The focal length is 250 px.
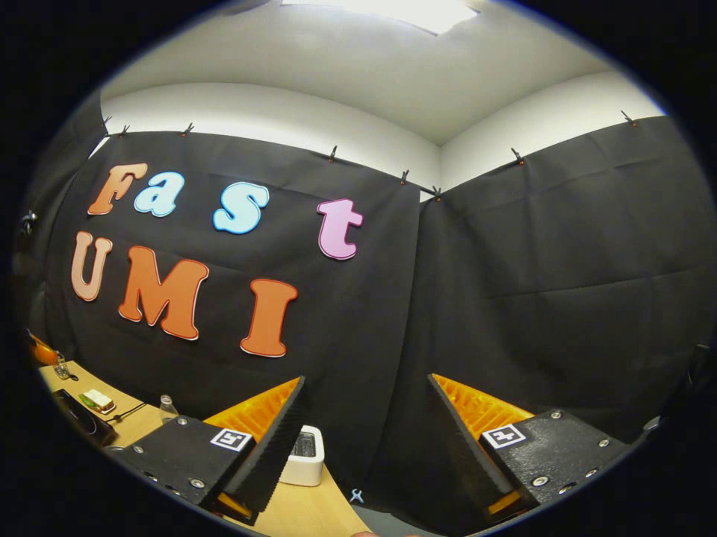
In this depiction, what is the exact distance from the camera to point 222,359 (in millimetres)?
657

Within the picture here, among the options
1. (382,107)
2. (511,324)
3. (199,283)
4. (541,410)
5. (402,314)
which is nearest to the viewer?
(541,410)

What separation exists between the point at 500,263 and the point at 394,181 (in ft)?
2.24

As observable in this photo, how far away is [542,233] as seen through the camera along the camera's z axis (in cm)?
54.5

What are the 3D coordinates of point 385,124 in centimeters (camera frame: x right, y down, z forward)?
(30.9, -194.2, 235.7)

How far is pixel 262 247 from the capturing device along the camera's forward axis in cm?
76.5

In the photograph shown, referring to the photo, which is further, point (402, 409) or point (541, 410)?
point (402, 409)

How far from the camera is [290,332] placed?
74.7 cm

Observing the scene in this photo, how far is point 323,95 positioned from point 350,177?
221.0cm

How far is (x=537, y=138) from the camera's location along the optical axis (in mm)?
1258

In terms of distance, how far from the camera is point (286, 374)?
72.2 centimetres

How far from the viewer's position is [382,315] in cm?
87.1

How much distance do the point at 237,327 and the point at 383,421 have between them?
27.15 inches

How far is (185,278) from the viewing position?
647 millimetres

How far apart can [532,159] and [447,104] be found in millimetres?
2044

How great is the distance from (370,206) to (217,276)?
0.67 m

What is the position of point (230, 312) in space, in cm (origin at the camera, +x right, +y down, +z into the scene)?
(-41.9, 16.2, 69.0)

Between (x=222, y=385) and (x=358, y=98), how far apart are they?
3105 mm

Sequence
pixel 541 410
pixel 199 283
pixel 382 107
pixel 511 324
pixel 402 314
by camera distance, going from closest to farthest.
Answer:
pixel 541 410 < pixel 511 324 < pixel 199 283 < pixel 402 314 < pixel 382 107

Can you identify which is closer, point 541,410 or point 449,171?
point 541,410

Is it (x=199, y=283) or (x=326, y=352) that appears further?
(x=326, y=352)

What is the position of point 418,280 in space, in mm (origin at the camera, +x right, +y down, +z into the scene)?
(252, 58, 980)

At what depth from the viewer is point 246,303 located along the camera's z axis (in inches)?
28.10
